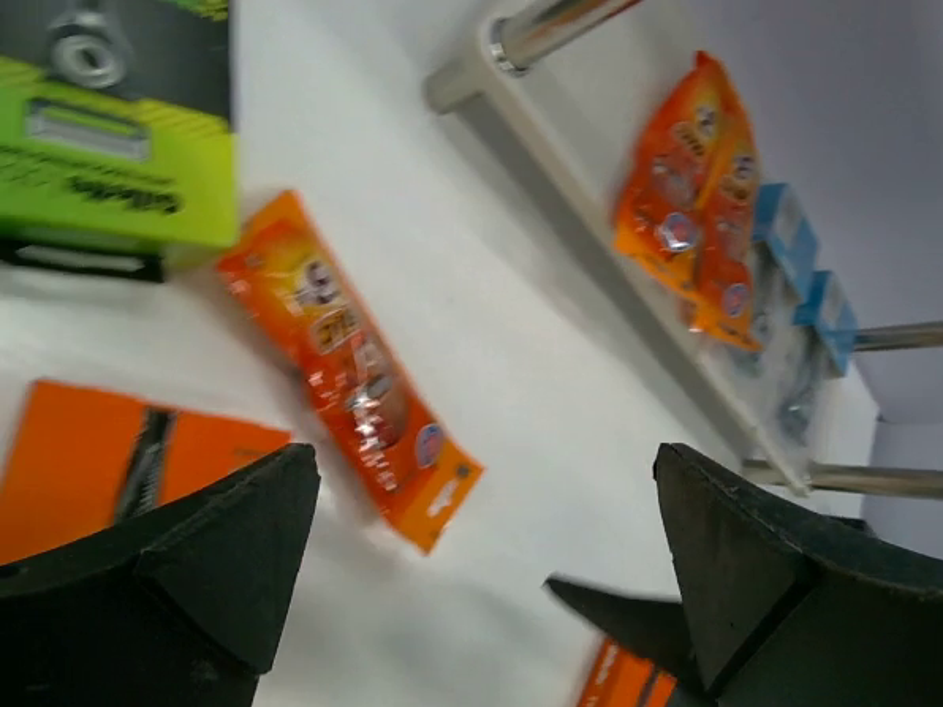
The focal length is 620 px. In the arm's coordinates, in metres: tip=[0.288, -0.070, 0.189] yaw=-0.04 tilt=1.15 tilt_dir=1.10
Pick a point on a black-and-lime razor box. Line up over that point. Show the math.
Black-and-lime razor box: pixel (117, 135)
Spot straight below the gripper: (225, 452)
Offset right in the image ≈ -0.058 m
Offset up in the image ≈ 0.111 m
Image right, in the arm's axes = (cos(yaw), sin(yaw)) = (cos(-0.04), sin(-0.04)) = (0.999, -0.040)
Image up, in the arm's axes = (-sin(yaw), cos(yaw)) = (0.040, 0.999)
Move = offset right · image right + offset up · image up = -0.058 · (0.999, -0.040) + 0.111 · (0.040, 0.999) = (-0.054, 0.113) m
Target = tip + move = (0.288, -0.070) + (-0.054, 0.113) = (0.234, 0.043) m
Distance to move = √((-0.054)² + 0.113²) = 0.125 m
Lined up before moving (within 0.02 m)? 0.125 ≥ 0.02, so no
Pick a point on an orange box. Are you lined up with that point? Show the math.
Orange box: pixel (100, 457)
Spot straight below the gripper: (225, 452)
Offset right in the image ≈ -0.053 m
Offset up in the image ≈ -0.001 m
Image right, in the arm's axes = (cos(yaw), sin(yaw)) = (cos(-0.04), sin(-0.04)) = (0.999, -0.040)
Image up, in the arm's axes = (-sin(yaw), cos(yaw)) = (0.040, 0.999)
Move = offset right · image right + offset up · image up = -0.053 · (0.999, -0.040) + (-0.001) · (0.040, 0.999) = (-0.053, 0.001) m
Target = tip + move = (0.288, -0.070) + (-0.053, 0.001) = (0.235, -0.069) m
Distance to move = √((-0.053)² + 0.001²) = 0.053 m
Lined up (within 0.02 m)? 0.053 ≥ 0.02, so no
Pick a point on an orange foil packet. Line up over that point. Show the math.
Orange foil packet: pixel (279, 272)
Spot straight below the gripper: (225, 452)
Offset right in the image ≈ 0.011 m
Offset up in the image ≈ 0.079 m
Image right, in the arm's axes = (cos(yaw), sin(yaw)) = (cos(-0.04), sin(-0.04)) = (0.999, -0.040)
Image up, in the arm's axes = (-sin(yaw), cos(yaw)) = (0.040, 0.999)
Move = offset right · image right + offset up · image up = 0.011 · (0.999, -0.040) + 0.079 · (0.040, 0.999) = (0.014, 0.078) m
Target = tip + move = (0.288, -0.070) + (0.014, 0.078) = (0.302, 0.008) m
Distance to move = √(0.014² + 0.078²) = 0.079 m
Lined up before moving (within 0.02 m)? 0.079 ≥ 0.02, so no
